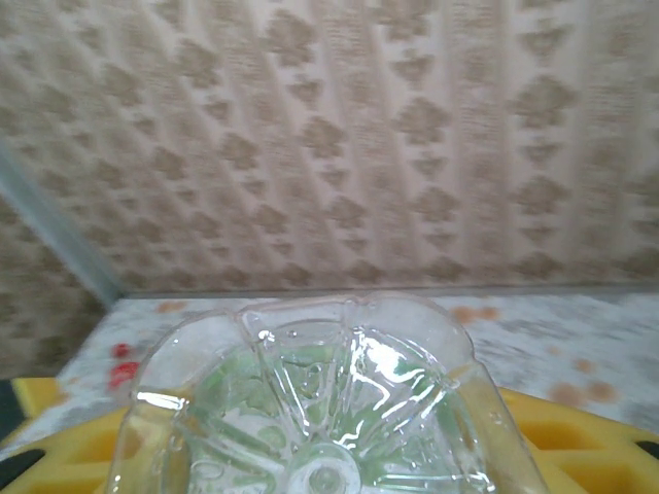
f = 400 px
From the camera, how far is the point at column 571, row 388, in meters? Estimated at 0.503 meters.
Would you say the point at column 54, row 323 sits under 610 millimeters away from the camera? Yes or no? no
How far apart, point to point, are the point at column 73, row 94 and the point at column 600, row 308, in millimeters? My estimate is 865 millimeters.
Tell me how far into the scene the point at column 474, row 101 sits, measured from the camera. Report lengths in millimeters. I'd estimate 490 millimeters.
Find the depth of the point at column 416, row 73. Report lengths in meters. The depth is 0.485 meters.
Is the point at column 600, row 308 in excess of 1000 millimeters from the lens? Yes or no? no
